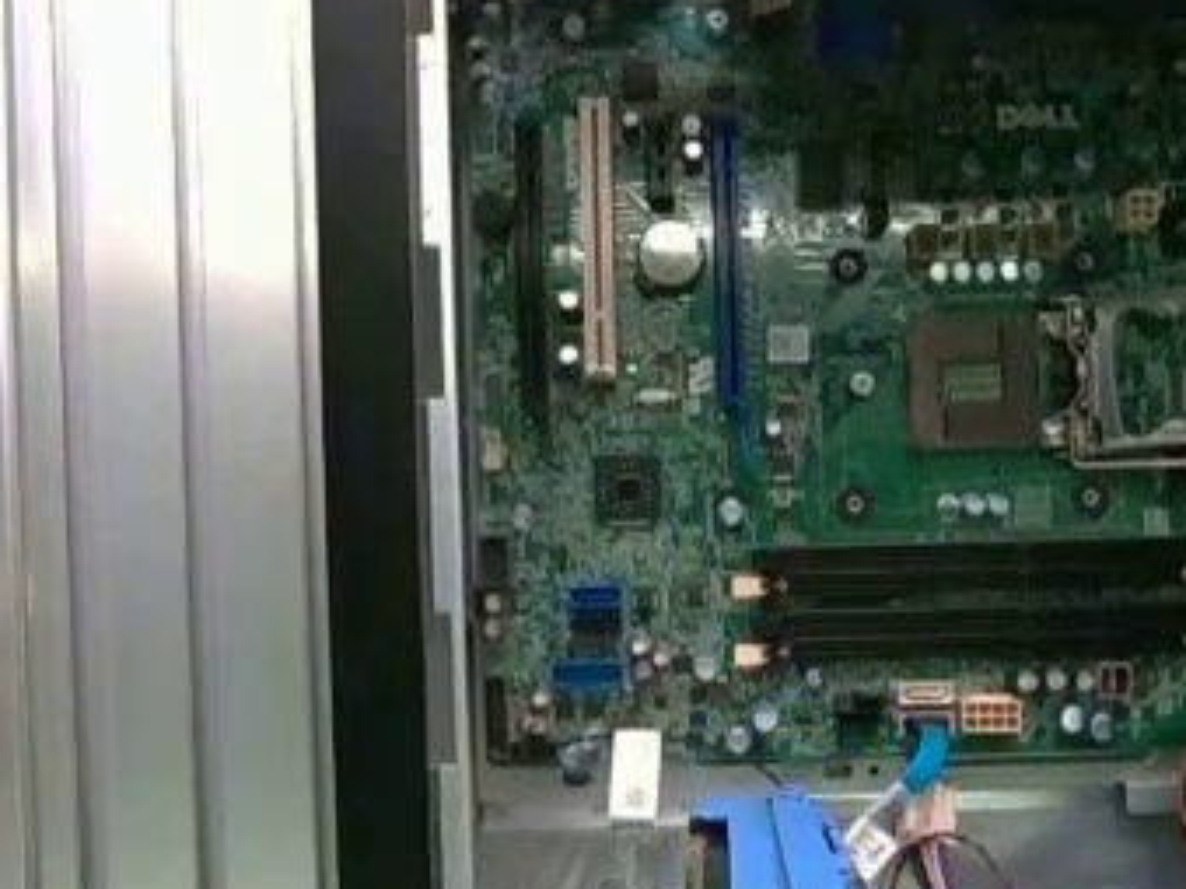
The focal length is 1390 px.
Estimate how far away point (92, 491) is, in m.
0.46
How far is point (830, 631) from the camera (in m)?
0.44
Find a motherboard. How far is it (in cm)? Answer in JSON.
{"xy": [886, 379], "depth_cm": 44.1}
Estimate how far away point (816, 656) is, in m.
0.44
